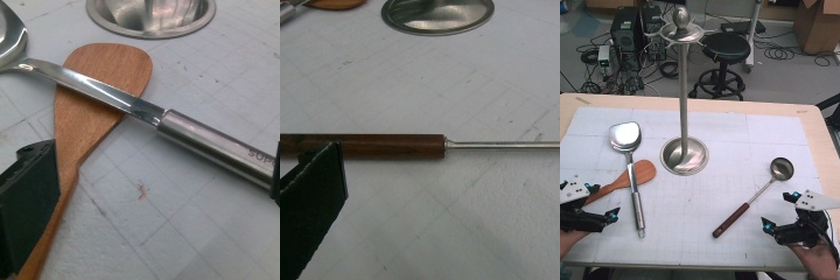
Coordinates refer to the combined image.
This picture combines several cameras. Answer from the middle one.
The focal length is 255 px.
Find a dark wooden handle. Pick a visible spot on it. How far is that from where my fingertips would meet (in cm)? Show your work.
Where the fingertips would meet: pixel (459, 154), depth ~ 11.2 cm
Dark wooden handle: pixel (357, 145), depth ~ 17.3 cm
Forward = object depth - fingertip depth = 17.3 - 11.2 = 6.1 cm
Right of the fingertips ~ -6.4 cm
Down from the fingertips ~ -0.2 cm
Total distance = sqrt(forward**2 + right**2 + down**2) = sqrt(6.1**2 + (-6.4)**2 + (-0.2)**2) = 8.8 cm
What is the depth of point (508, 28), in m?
0.29
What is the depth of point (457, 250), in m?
0.14
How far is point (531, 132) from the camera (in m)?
0.19
